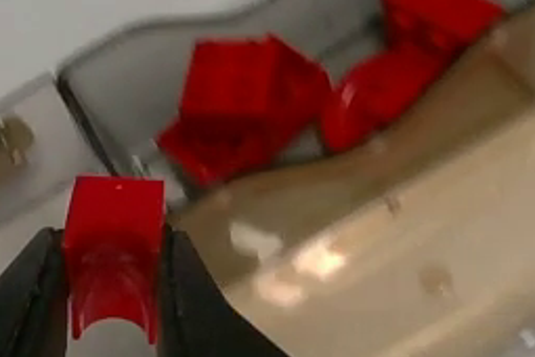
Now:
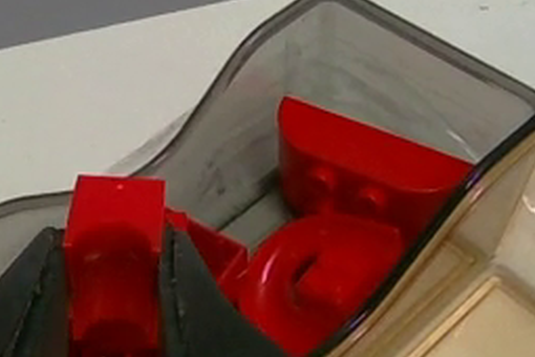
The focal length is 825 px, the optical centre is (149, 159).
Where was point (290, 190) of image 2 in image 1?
[385, 28]
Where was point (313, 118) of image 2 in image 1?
out of view
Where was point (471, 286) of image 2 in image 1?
[524, 121]
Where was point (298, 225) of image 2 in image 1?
[381, 58]
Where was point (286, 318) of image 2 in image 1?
[352, 128]
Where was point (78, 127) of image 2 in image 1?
out of view
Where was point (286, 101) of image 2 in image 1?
out of view
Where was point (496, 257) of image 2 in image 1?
out of view
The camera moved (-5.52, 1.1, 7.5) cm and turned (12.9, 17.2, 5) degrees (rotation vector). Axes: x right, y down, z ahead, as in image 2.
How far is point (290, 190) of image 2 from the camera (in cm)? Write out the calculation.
Match in image 1: (385, 28)
Lens distortion: small
Corrected for the turn = (385, 28) rotated by (-12.9, -17.2, -5) degrees = (126, 209)
Disparity in x = 126 − 290 = -164 px
Pixels from centre = 126 − 149 = -23 px
Depth = (focal length × move right − pixels from centre × move ahead) ÷ disparity = (825 × (-5.52) − (-23) × 7.5) ÷ (-164) = (-4554 − (-172.5)) ÷ (-164) = -4381.5 ÷ (-164) = 26.7 cm
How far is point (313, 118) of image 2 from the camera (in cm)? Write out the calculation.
Match in image 1: out of view, so can't triangulate
Depth by eye ≈ 25.7 cm
